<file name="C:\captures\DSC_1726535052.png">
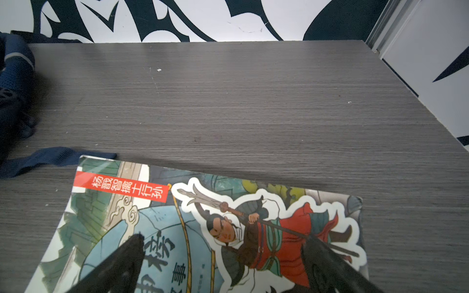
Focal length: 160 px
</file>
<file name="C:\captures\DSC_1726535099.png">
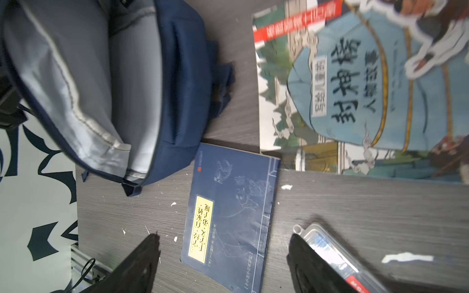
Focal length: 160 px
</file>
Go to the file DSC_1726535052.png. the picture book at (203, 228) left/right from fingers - Left: 1.5 centimeters.
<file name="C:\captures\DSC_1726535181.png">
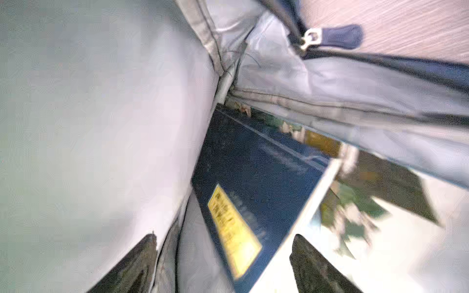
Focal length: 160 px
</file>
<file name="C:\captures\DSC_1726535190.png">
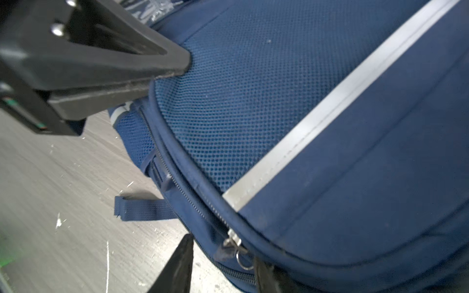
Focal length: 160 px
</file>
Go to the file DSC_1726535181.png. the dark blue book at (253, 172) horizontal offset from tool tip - Right: 3.0 centimeters.
